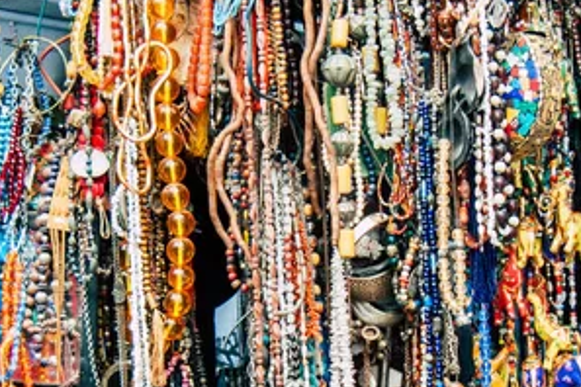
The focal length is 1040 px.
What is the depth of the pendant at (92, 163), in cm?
292.7
